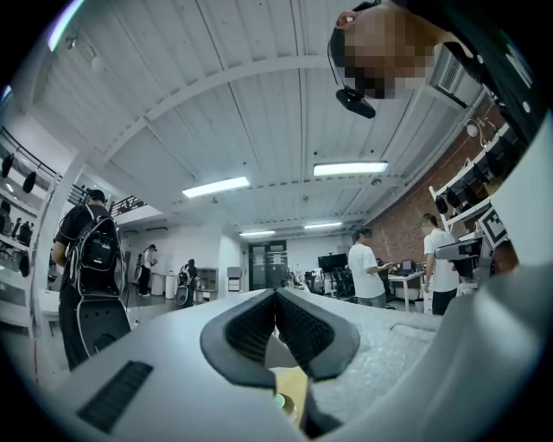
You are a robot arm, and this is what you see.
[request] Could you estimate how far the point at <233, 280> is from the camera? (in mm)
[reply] ~3496mm.
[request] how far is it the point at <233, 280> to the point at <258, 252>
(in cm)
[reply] ~225.5cm.
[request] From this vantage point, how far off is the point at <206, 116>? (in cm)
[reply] ~125.6cm.
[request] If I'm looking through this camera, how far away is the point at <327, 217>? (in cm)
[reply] ~444.6cm.
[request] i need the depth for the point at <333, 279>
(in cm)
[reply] ~509.9cm.
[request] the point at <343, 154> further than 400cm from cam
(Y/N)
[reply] N.
